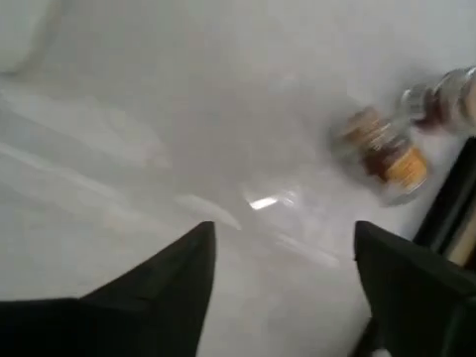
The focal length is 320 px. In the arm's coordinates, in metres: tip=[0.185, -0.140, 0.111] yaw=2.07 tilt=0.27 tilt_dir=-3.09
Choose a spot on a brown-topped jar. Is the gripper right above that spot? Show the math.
Brown-topped jar: at (462, 104)
Spot straight below the gripper: (250, 184)
Offset right in the image ≈ 0.126 m
Offset up in the image ≈ 0.054 m
Image right, in the arm's axes = (cos(yaw), sin(yaw)) = (cos(2.07), sin(2.07)) = (-0.479, 0.878)
Image up, in the arm's axes = (-sin(yaw), cos(yaw)) = (-0.878, -0.479)
Move = offset right * image right + offset up * image up = 0.126 * (-0.479, 0.878) + 0.054 * (-0.878, -0.479) = (-0.108, 0.085) m
Goal = tip + move = (0.185, -0.140) + (-0.108, 0.085) = (0.077, -0.055) m
Distance to move = sqrt((-0.108)^2 + 0.085^2) = 0.137 m
Lined up (within 0.02 m)? 0.137 >= 0.02, so no
